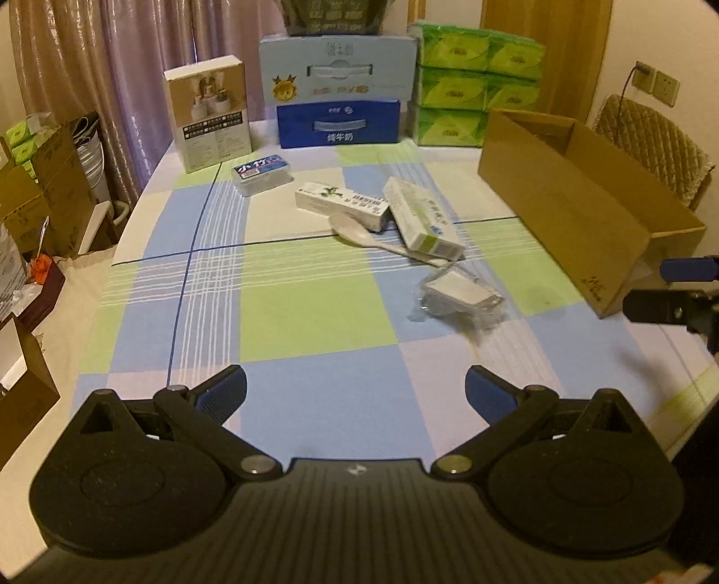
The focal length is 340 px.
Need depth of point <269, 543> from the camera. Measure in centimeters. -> Depth: 4 centimeters.
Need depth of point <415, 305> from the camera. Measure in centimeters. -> Depth: 35 centimeters.
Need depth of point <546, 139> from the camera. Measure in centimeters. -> Depth: 51 centimeters.
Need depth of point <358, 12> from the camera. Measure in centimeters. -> Depth: 43 centimeters.
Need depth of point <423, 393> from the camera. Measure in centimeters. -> Depth: 28 centimeters.
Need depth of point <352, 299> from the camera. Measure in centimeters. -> Depth: 35 centimeters.
